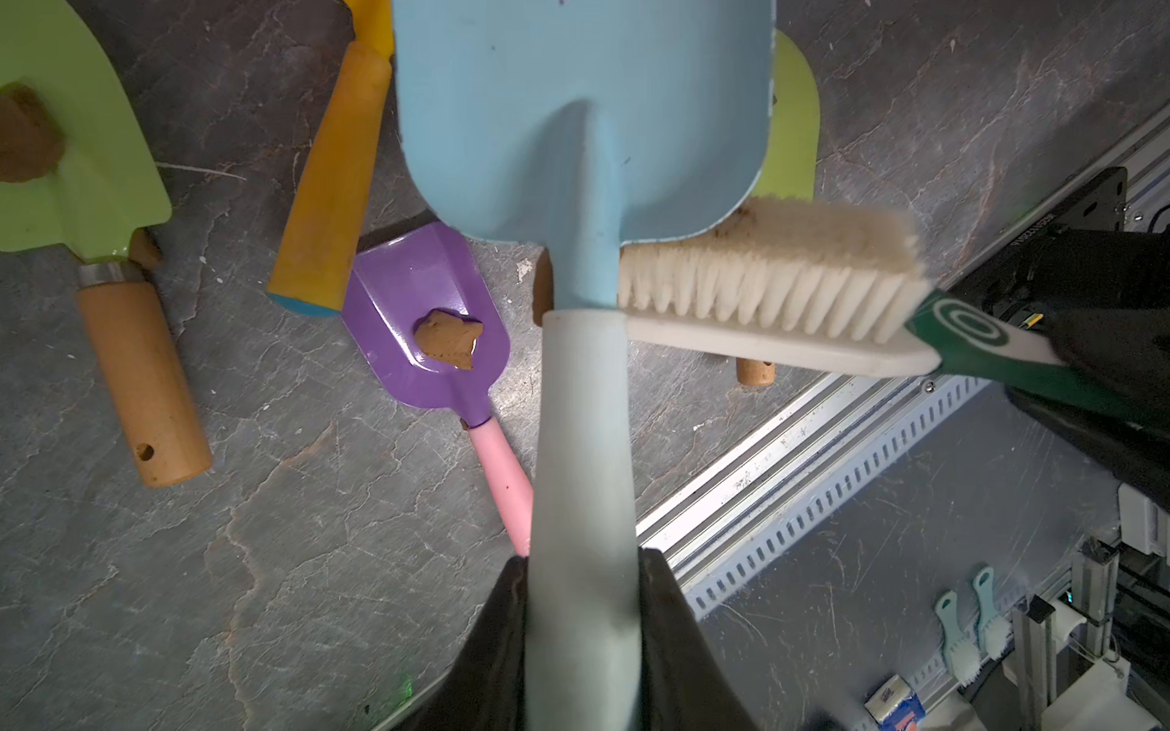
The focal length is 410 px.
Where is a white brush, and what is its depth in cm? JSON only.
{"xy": [802, 285], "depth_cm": 8.4}
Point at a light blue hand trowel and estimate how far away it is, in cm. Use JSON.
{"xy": [582, 115], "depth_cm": 8.2}
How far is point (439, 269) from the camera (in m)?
0.205
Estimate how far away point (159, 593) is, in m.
0.219
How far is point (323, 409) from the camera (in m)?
0.215
